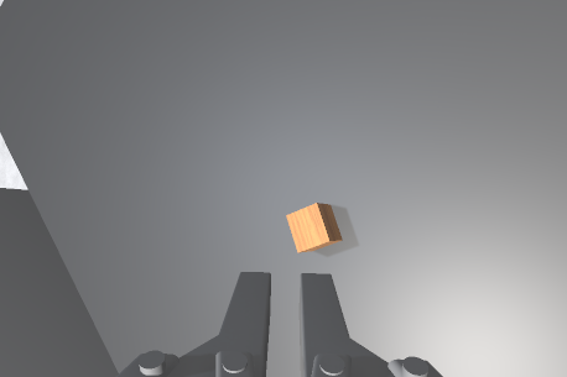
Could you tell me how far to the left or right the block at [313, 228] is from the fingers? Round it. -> 2 cm to the right
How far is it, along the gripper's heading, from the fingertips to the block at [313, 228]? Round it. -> 18 cm
